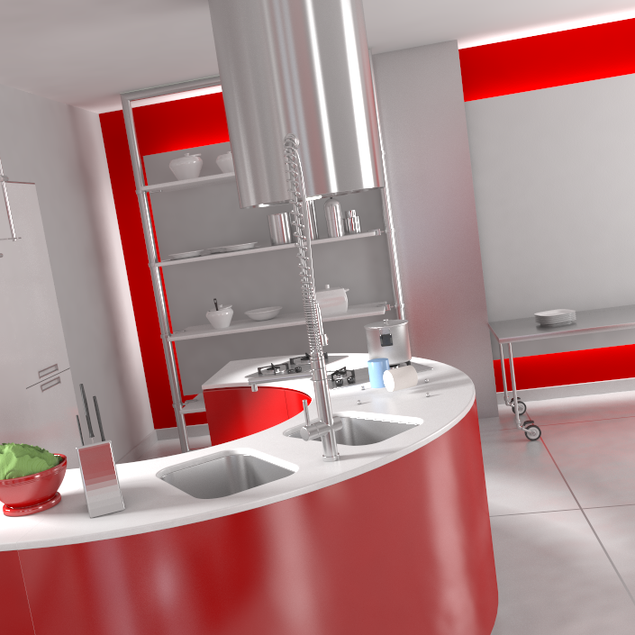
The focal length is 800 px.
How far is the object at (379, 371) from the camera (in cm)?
304.8
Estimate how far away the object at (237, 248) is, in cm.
538.8
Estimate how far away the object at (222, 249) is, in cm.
564.4
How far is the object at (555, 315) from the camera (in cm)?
514.8
